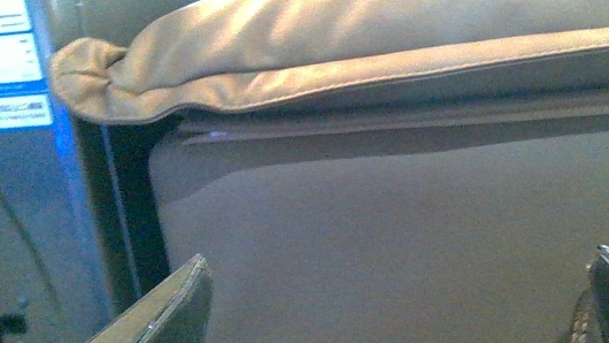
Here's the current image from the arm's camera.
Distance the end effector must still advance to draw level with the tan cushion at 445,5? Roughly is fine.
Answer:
19cm
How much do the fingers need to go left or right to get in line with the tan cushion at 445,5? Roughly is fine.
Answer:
Right by 4cm
